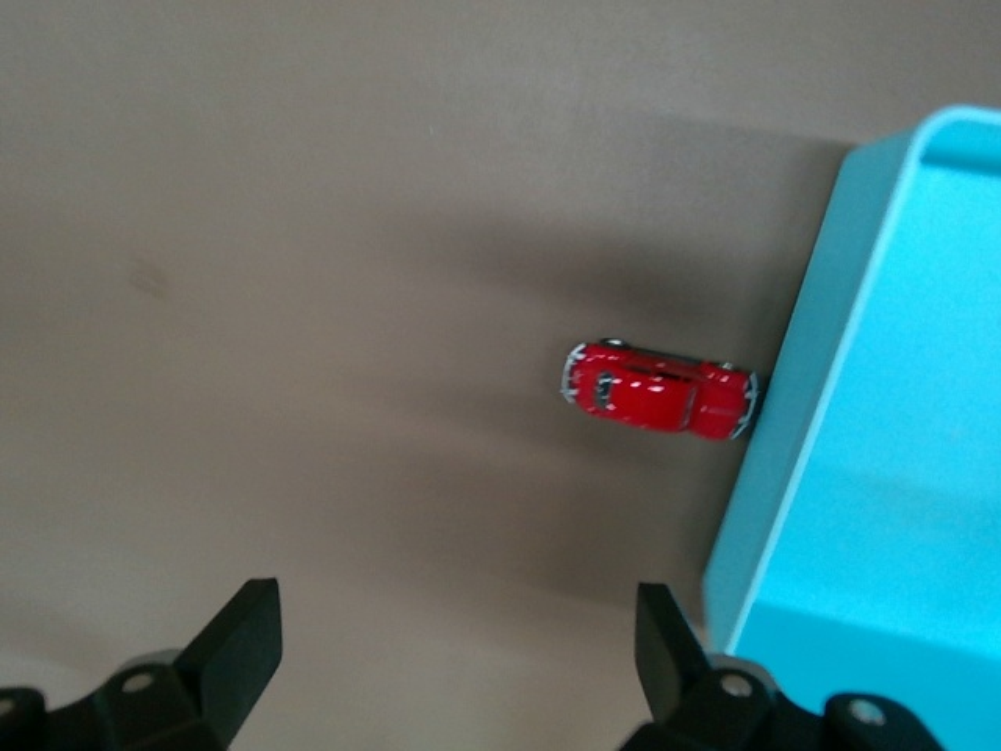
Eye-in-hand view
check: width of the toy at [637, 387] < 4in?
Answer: yes
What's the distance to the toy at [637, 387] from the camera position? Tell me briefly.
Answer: The toy at [637, 387] sits 35.5cm from the camera.
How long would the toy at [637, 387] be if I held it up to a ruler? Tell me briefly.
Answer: At full length, the toy at [637, 387] measures close to 11.7cm.
